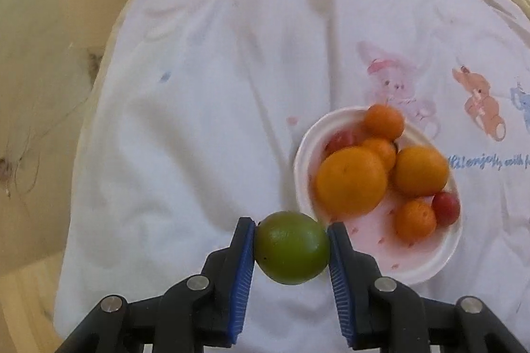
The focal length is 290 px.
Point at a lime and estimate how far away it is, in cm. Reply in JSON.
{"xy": [291, 254], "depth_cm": 10.9}
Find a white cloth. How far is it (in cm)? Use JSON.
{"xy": [218, 65], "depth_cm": 29.7}
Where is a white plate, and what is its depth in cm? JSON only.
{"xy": [428, 268], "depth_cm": 24.3}
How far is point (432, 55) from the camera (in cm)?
41.5
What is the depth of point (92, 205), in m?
0.22
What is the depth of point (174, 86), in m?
0.26
